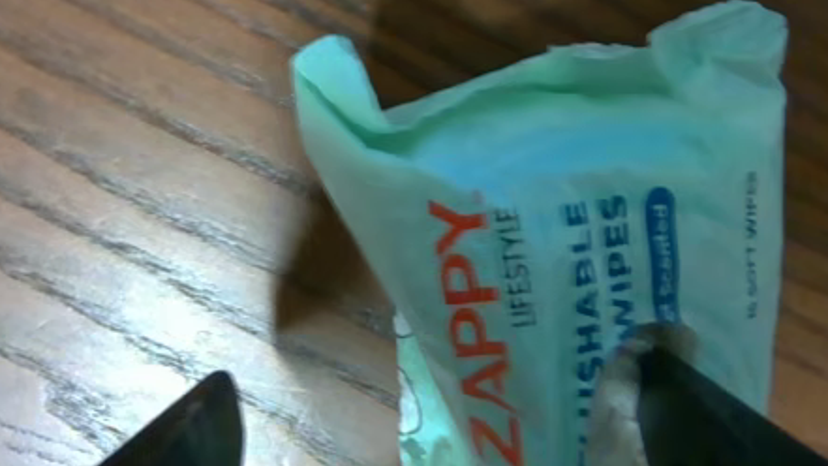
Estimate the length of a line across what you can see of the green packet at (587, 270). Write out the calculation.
Actual span ~ 5.9 cm
Edge pixels: (387, 289), (779, 253)
Apparent span = sqrt((779 - 387)**2 + (289 - 253)**2) = 394 px
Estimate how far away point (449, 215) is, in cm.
8.1
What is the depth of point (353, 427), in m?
0.12
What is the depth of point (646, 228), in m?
0.08
